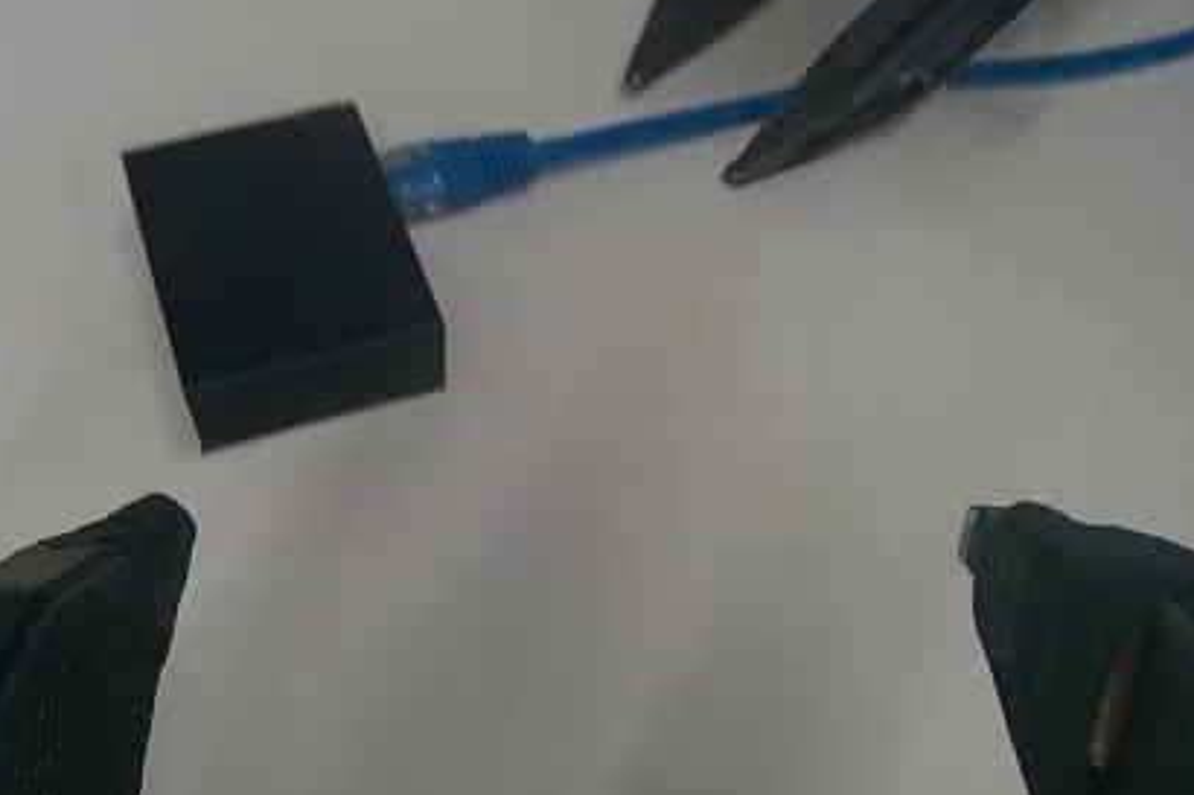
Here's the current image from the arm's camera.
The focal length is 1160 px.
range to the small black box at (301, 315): 18.6 cm
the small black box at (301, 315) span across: 4.2 cm
